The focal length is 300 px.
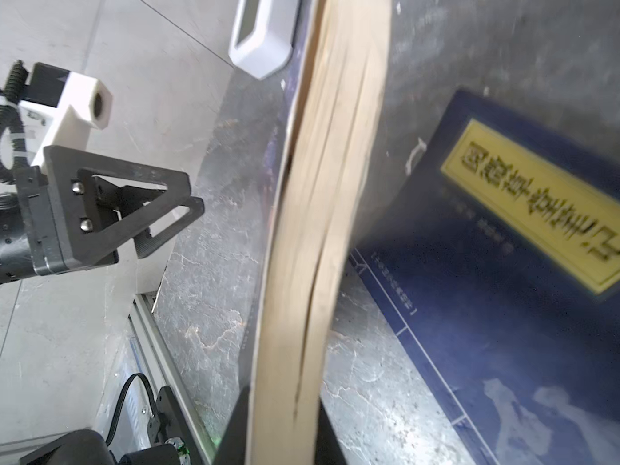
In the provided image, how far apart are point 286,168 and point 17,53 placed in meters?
0.523

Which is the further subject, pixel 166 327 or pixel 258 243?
pixel 166 327

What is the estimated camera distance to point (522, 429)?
0.145m

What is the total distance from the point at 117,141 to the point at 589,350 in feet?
1.868

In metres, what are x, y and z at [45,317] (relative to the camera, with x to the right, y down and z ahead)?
(-0.451, 0.136, 0.468)

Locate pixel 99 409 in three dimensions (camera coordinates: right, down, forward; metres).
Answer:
(-0.430, 0.337, 0.571)

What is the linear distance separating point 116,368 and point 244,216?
0.426 meters

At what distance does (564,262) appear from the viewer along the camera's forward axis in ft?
0.479

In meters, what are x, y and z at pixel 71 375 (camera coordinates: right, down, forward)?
(-0.448, 0.251, 0.519)

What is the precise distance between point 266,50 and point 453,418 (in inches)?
14.18

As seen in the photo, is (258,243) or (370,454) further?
(258,243)

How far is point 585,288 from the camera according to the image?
140 millimetres

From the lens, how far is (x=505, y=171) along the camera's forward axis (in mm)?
165

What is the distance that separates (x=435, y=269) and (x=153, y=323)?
1.540 ft

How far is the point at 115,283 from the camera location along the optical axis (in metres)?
0.527

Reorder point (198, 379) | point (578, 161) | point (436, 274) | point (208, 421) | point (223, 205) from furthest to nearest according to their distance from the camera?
point (223, 205)
point (198, 379)
point (208, 421)
point (436, 274)
point (578, 161)

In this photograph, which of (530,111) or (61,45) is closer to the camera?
(530,111)

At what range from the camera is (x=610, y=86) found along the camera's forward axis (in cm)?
16.9

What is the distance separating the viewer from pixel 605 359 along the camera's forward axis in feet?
0.434

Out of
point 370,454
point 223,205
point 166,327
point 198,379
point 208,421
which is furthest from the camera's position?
point 166,327

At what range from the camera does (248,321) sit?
319mm

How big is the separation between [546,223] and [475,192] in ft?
0.113

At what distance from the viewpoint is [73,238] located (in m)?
0.161
